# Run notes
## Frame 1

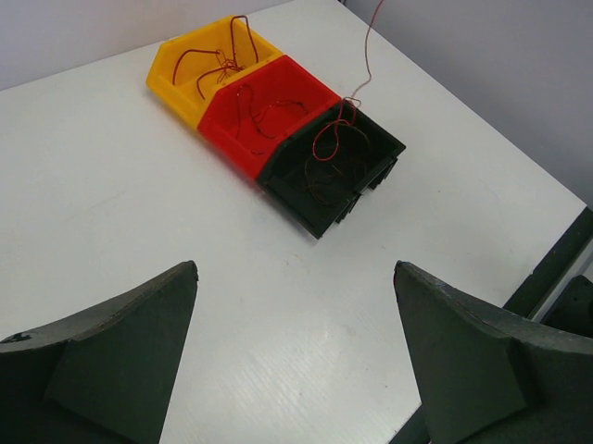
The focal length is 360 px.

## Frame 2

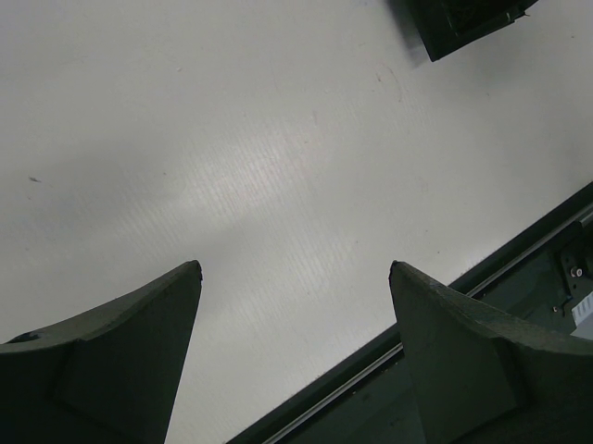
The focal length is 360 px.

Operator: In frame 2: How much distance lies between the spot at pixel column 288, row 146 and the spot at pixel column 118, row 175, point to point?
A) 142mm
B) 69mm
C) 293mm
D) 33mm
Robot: A) 142mm
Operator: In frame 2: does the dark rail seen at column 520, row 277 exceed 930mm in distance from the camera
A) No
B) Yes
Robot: A) No
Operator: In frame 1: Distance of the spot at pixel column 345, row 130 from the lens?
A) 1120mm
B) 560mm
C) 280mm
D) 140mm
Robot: B) 560mm
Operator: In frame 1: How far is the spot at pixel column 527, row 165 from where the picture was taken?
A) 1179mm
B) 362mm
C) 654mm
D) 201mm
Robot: C) 654mm
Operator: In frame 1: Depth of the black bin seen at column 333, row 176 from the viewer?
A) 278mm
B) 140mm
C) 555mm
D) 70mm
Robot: C) 555mm
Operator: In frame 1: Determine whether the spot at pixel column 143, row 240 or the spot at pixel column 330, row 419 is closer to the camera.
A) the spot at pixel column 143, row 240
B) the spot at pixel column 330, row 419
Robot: B) the spot at pixel column 330, row 419
